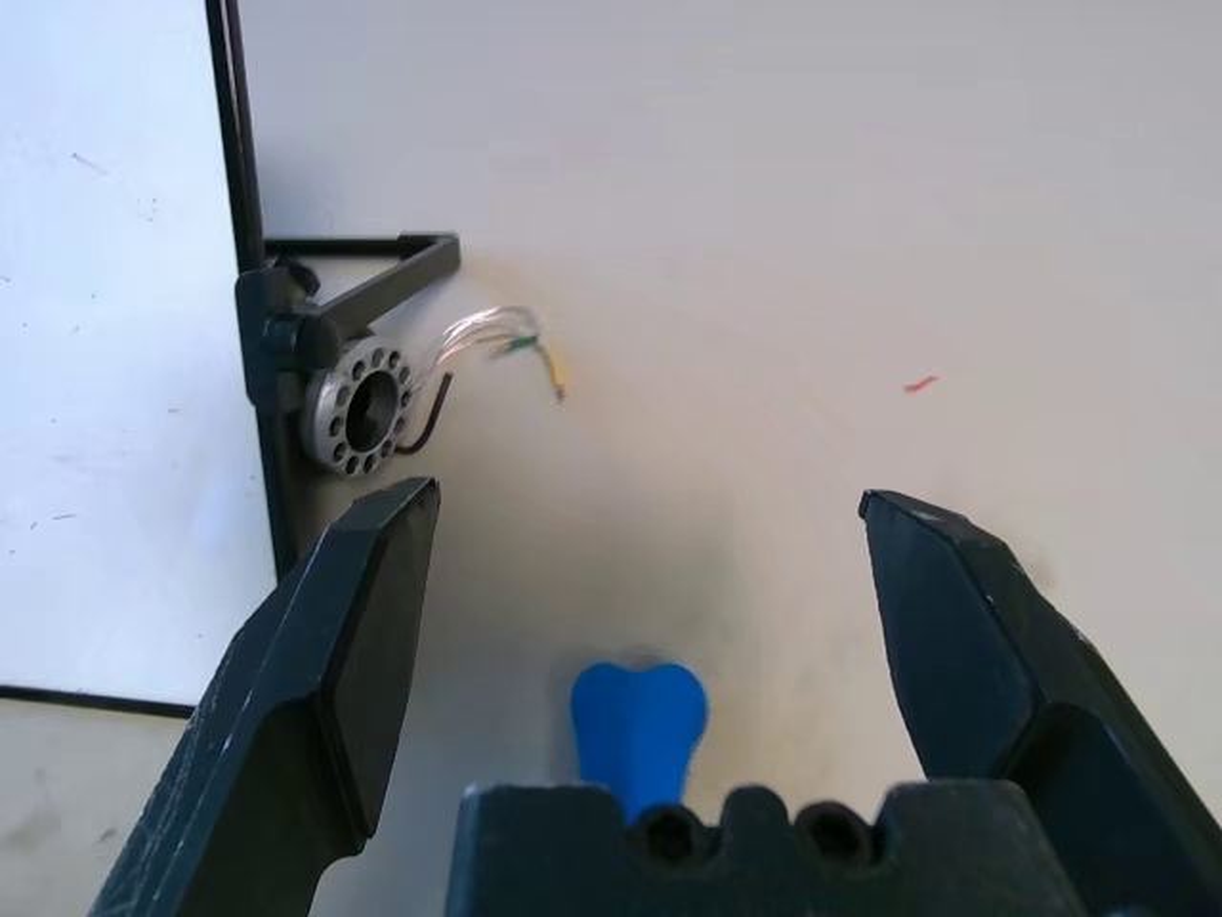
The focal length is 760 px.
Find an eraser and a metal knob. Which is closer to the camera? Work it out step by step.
Eraser: at (638, 736), depth ≈ 17.1 cm
Metal knob: at (365, 404), depth ≈ 20.1 cm
Compare the depths: 17.1 < 20.1
Closer to the camera: eraser
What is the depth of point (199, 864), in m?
0.062
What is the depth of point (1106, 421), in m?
0.189
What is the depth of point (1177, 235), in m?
0.206
